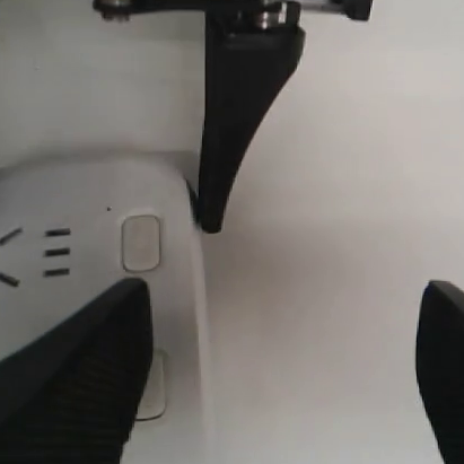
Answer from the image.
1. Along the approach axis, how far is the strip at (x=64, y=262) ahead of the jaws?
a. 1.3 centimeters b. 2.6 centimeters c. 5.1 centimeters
c
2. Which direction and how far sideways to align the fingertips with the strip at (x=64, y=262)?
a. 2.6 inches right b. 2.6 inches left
b
